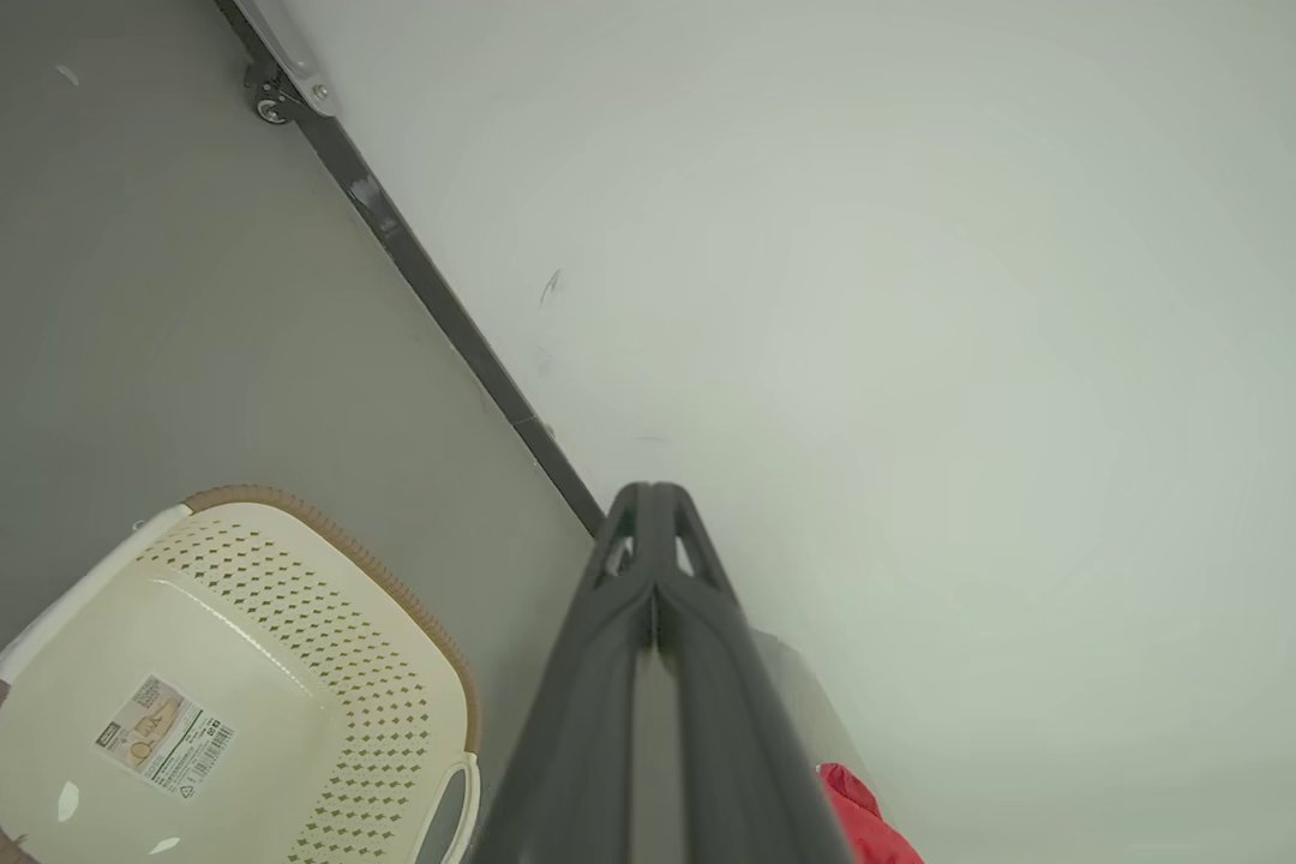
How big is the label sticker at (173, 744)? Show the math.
True span ~ 8.0 cm
Edges: (120, 709), (211, 770)
Span in pixels = sqrt((211 - 120)**2 + (770 - 709)**2) = 110 px
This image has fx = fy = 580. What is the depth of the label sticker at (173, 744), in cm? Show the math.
Depth = focal length * true span / span in pixels = 580 * 8.0 / 110 = 42.2 cm
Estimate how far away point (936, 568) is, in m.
0.966
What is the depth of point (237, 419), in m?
0.533
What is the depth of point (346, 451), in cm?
63.4
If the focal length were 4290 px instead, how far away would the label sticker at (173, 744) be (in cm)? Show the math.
Depth = focal length * true span / span in pixels = 4290 * 8.0 / 110 = 312.0 cm
